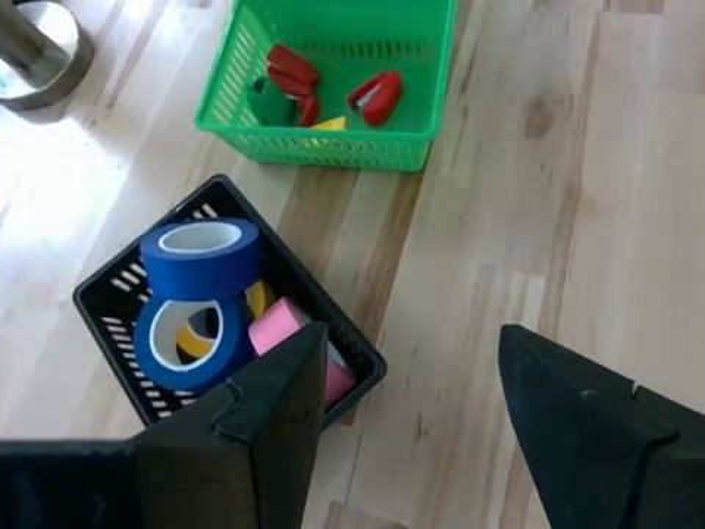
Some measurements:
**Question:** What depth does the camera see the spot at <389, 296> at? Report lengths in m. Tell me briefly.
**Answer:** 0.298 m.

**Question:** What's the depth to the spot at <364, 106>? Report lengths in m. Tell me briefly.
**Answer:** It's 0.330 m away.

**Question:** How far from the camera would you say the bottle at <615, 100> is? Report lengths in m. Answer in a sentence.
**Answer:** I can't answer that: there isn't a bottle in the photo.

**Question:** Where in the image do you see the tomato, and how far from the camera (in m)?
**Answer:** I don't see a tomato.

**Question:** Depth estimate for the black basket at <357, 353>, please. Report lengths in m. Tell me briefly.
**Answer:** I'd estimate 0.247 m.

